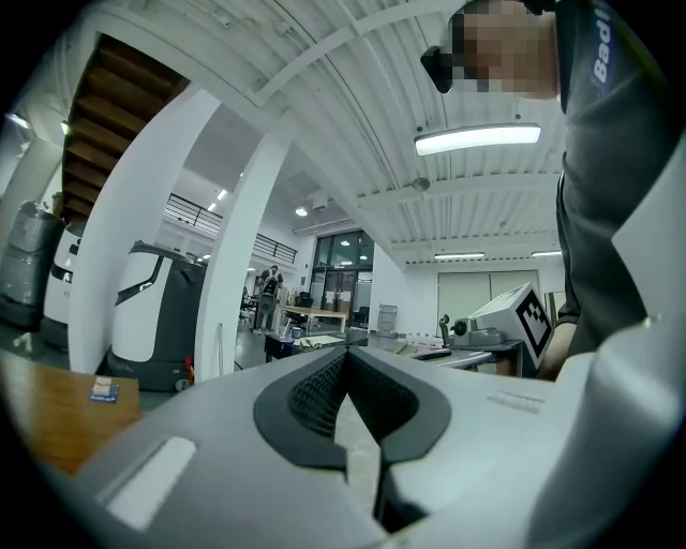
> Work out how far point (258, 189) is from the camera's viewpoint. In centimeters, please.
Point (258, 189) sits about 100.7 cm away.
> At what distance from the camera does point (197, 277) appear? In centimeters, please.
99.7 cm or so.
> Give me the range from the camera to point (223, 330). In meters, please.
Maybe 0.792 m.
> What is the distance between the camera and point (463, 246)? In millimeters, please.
Roughly 3158 mm.
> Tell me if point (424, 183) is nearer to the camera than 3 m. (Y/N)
Y
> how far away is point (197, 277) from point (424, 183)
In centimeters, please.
Just about 228.4 cm.
